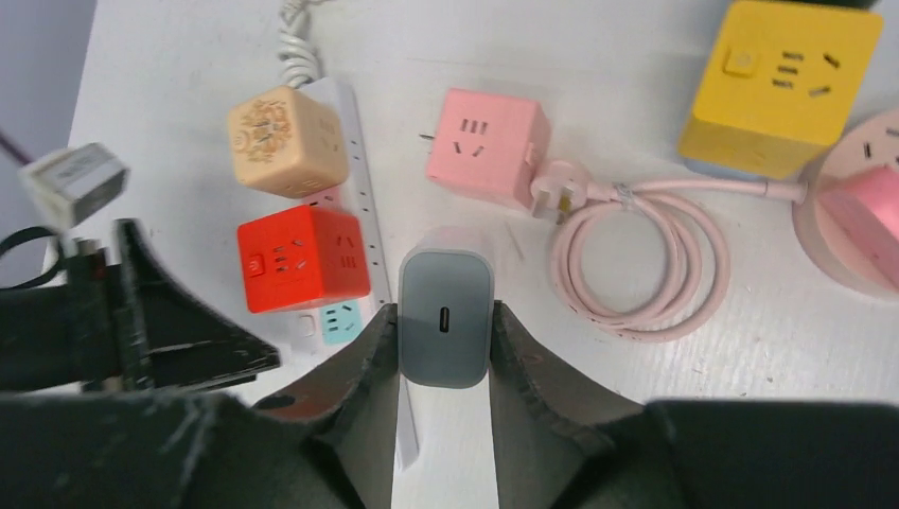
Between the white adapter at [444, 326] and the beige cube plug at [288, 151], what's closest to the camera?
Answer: the white adapter
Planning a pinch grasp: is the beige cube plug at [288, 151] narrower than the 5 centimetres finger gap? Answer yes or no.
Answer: no
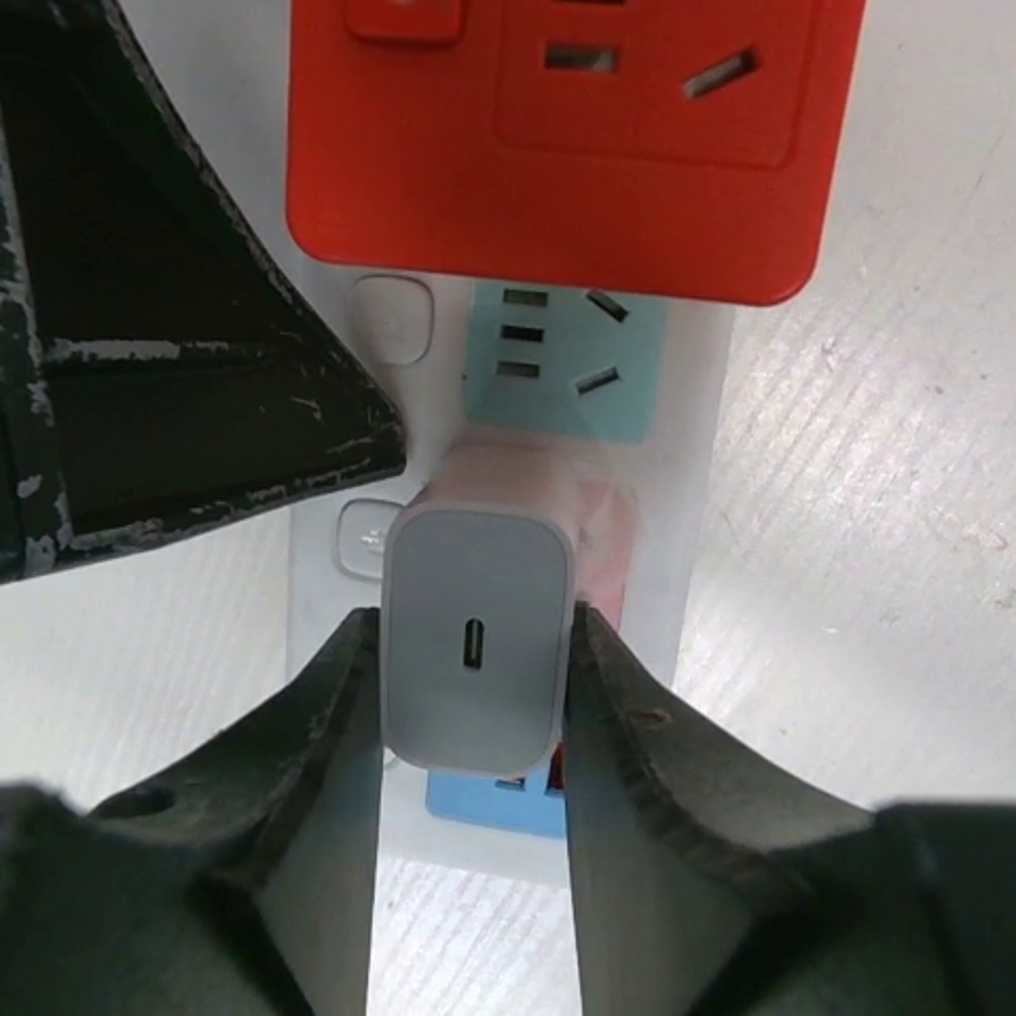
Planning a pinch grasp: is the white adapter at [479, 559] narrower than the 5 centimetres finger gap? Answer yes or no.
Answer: yes
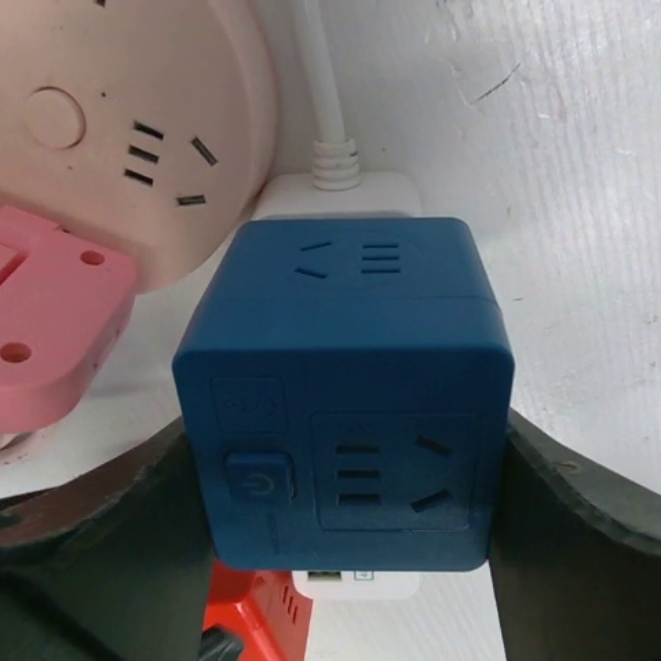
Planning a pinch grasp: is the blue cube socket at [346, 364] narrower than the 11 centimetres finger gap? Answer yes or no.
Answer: yes
